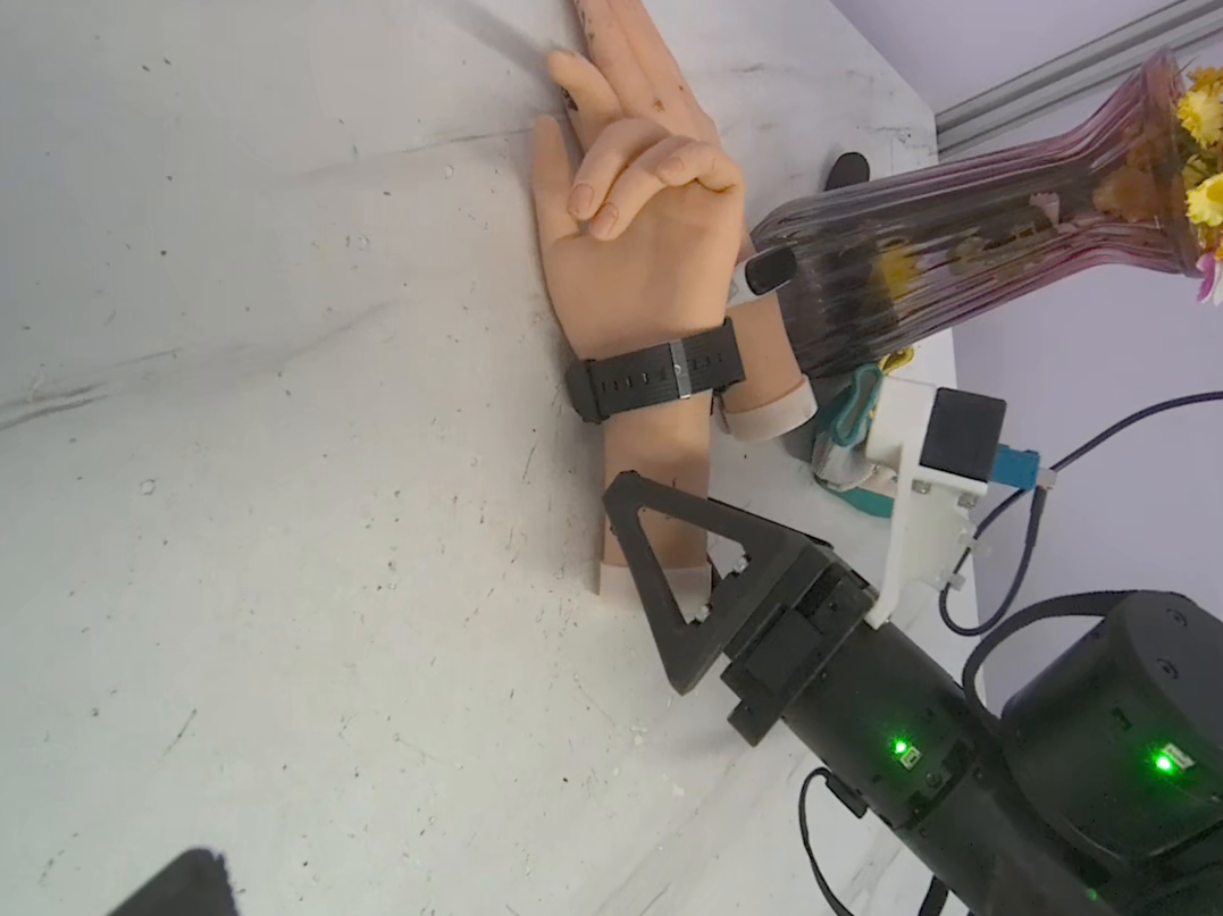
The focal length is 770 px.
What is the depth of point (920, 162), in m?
0.705
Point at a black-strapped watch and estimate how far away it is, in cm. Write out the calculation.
Pixel: (662, 374)
Edge pixels: (570, 396), (738, 352)
Size in the image = √((738 − 570)² + (396 − 352)²) = 174 px
True size ≈ 7.8 cm
Distance from the camera = focal length × true size ÷ size in the image = 770 × 7.8 ÷ 174 = 34.5 cm
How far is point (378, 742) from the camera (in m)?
0.265
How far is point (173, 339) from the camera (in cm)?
23.6
